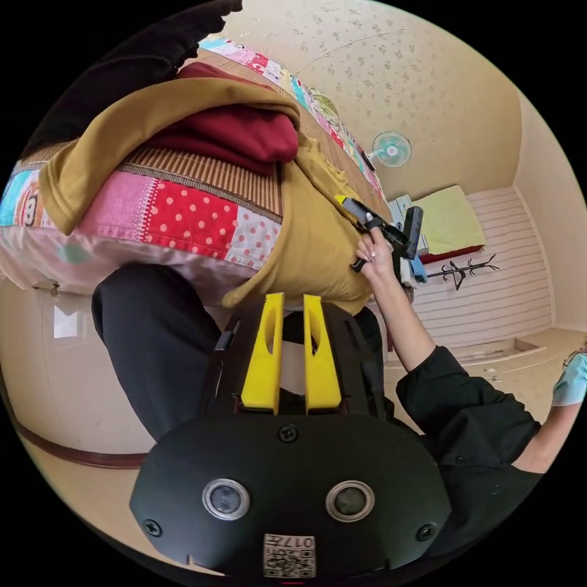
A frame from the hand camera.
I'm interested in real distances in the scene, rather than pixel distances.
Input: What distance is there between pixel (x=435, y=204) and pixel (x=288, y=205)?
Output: roughly 271.8 centimetres
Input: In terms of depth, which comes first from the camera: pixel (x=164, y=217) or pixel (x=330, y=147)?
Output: pixel (x=164, y=217)
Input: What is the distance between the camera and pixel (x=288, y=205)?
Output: roughly 26.4 centimetres
